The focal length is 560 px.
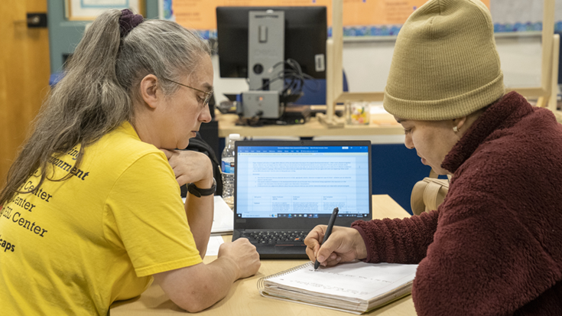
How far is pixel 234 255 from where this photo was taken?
1.17m

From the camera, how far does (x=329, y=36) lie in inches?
164

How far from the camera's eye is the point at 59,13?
384 cm

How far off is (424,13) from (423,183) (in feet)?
1.95

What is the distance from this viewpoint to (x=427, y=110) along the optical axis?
1.01 metres

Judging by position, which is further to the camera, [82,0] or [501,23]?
[82,0]

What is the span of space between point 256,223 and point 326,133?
1.45 meters

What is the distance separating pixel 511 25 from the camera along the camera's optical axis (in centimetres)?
294

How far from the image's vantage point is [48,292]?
0.99 m

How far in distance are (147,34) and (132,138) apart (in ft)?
0.71

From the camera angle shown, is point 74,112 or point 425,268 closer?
point 425,268

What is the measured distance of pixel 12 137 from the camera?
12.8ft

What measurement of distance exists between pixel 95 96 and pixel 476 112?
0.71m

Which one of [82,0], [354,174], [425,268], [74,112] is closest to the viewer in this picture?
[425,268]

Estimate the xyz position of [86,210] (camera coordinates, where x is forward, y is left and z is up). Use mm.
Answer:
(975, 342, -92)

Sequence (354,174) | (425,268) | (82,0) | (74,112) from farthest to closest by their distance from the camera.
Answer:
(82,0)
(354,174)
(74,112)
(425,268)

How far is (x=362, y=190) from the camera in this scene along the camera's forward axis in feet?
4.88

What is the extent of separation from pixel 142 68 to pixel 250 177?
494 millimetres

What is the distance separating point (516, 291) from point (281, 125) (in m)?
2.11

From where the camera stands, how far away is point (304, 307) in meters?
1.03

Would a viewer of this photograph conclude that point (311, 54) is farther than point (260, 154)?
Yes

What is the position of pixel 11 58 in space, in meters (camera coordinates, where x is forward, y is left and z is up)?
(3.82, 1.85, 0.68)

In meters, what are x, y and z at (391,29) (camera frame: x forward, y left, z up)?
(3.81, -0.75, 0.87)
